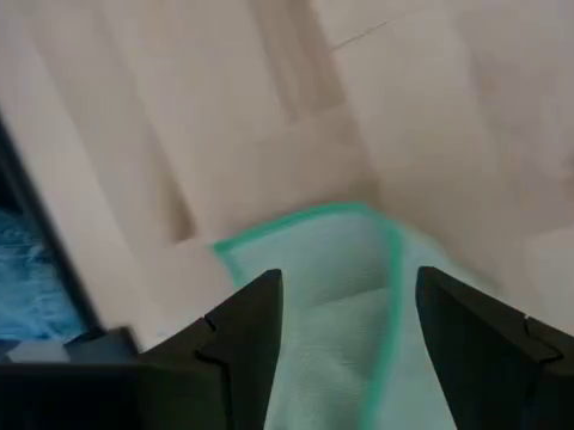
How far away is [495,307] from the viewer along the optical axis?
3.01 inches

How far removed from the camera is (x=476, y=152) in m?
0.141

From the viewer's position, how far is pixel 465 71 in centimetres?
13.6

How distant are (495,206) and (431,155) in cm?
3.1

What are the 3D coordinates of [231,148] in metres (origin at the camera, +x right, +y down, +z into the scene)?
(-0.025, -0.030, 0.178)

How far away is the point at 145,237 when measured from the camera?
21.0 centimetres

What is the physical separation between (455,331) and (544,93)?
0.099 meters

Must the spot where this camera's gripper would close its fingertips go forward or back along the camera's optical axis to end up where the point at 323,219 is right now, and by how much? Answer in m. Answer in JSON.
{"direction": "forward", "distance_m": 0.061}

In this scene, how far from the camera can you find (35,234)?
0.240m

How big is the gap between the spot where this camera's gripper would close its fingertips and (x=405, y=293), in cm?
5.7

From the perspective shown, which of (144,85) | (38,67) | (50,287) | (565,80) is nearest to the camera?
(565,80)

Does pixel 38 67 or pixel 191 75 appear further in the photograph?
pixel 38 67

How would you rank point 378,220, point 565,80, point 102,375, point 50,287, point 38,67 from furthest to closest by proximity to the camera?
point 50,287 → point 38,67 → point 378,220 → point 565,80 → point 102,375

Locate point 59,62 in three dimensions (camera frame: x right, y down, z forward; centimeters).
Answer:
(-11.4, -7.6, 20.1)

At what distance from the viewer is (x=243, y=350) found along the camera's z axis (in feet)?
0.220

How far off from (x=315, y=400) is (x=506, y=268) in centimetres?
10.3

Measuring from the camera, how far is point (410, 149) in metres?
0.150

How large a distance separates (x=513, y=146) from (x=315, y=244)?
0.088 m

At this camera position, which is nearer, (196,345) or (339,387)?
(196,345)

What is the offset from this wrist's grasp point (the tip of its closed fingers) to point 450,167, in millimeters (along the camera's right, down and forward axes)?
(46, -37, 38)

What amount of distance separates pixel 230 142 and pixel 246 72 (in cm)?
3.1

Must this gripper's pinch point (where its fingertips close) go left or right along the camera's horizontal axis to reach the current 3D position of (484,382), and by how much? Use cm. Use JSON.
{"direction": "right", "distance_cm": 1.9}

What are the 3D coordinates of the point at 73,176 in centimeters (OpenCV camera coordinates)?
(-11.5, -2.1, 21.7)

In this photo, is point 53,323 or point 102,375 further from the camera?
point 53,323

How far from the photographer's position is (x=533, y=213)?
0.457 feet

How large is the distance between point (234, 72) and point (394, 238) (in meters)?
0.098

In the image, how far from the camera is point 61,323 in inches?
9.85
